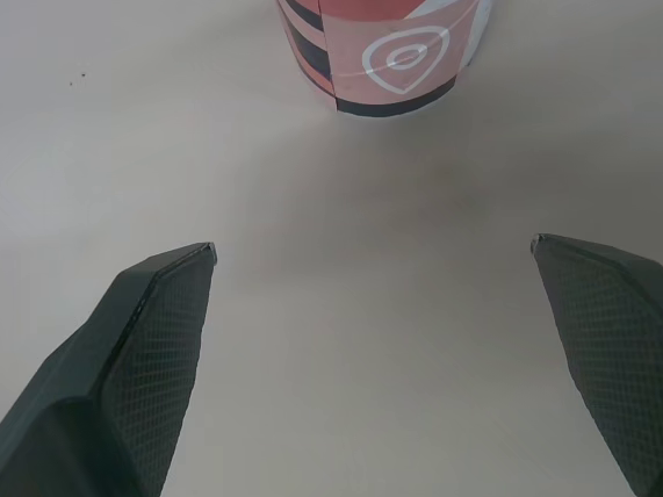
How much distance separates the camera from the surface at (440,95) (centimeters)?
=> 16.3 cm.
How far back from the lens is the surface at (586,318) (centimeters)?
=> 8.2 cm.
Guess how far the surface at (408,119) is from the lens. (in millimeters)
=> 168 mm.
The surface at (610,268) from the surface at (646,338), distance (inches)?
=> 0.5 in.
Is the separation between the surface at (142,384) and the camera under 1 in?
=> No.
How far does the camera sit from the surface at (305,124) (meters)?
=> 0.170 m.
